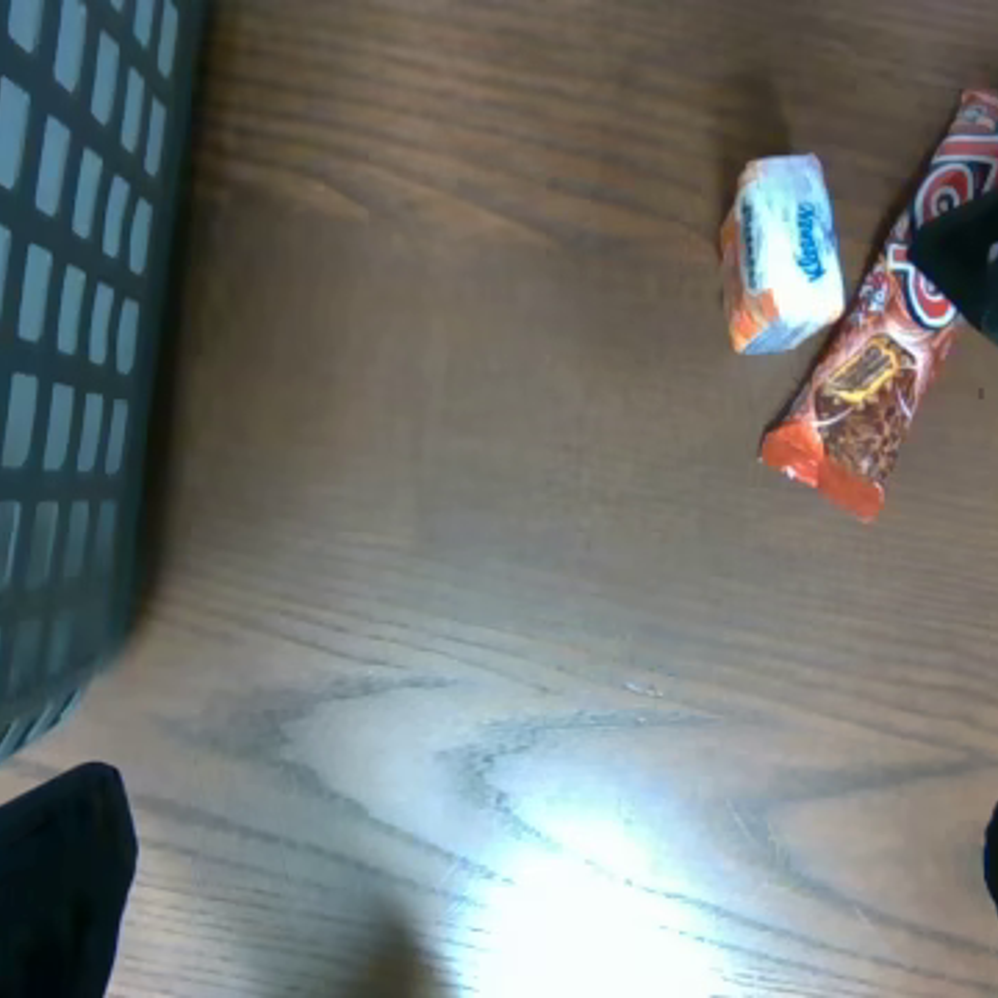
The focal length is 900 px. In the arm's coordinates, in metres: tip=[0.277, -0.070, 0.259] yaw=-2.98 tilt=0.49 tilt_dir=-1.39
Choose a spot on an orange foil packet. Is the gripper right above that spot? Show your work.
Orange foil packet: at (833, 442)
Going straight down, the gripper lands at: (555, 610)
Gap right in the image ≈ 0.109 m
Gap up in the image ≈ 0.069 m
Image right, in the arm's axes = (cos(yaw), sin(yaw)) = (cos(-2.98), sin(-2.98)) = (-0.987, -0.161)
Image up, in the arm's axes = (-sin(yaw), cos(yaw)) = (0.161, -0.987)
Move = gap right * image right + gap up * image up = 0.109 * (-0.987, -0.161) + 0.069 * (0.161, -0.987) = (-0.096, -0.086) m
Goal = tip + move = (0.277, -0.070) + (-0.096, -0.086) = (0.181, -0.156) m
Distance to move = sqrt((-0.096)^2 + (-0.086)^2) = 0.129 m
Lined up (within 0.02 m)? 0.129 >= 0.02, so no
